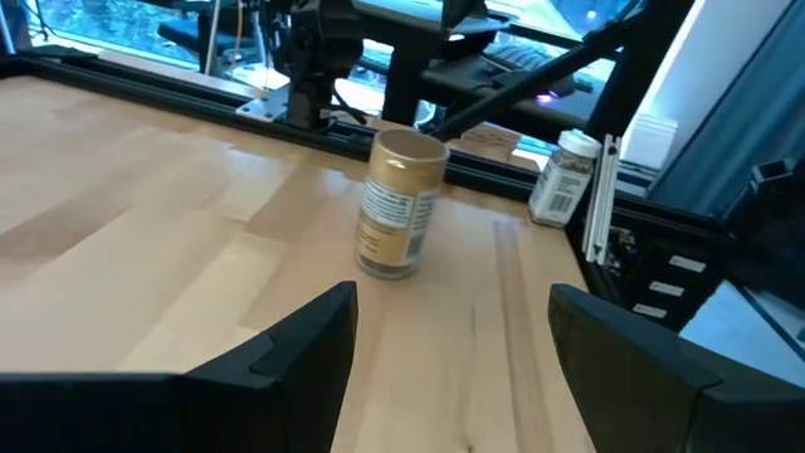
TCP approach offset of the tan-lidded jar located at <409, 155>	0.21 meters.
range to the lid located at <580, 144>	0.44 meters.
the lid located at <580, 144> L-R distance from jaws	Right by 0.18 meters.
